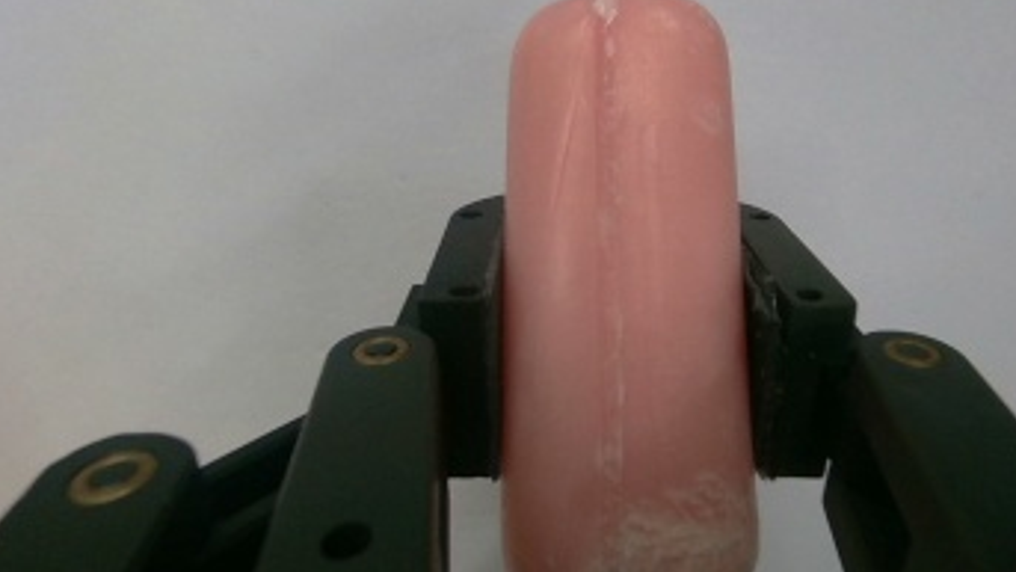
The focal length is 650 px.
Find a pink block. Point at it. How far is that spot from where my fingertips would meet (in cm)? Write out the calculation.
Where the fingertips would meet: pixel (597, 239), depth ≈ 10.8 cm
Pink block: pixel (626, 431), depth ≈ 7.5 cm
Forward = object depth - fingertip depth = 7.5 - 10.8 = -3.3 cm
Right of the fingertips ≈ 0.2 cm
Down from the fingertips ≈ 2.4 cm
Distance = √(forward² + right² + down²) = √((-3.3)² + 0.2² + 2.4²) = 4.1 cm
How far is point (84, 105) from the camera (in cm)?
16.7
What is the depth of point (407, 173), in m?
0.162
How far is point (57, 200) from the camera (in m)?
0.160
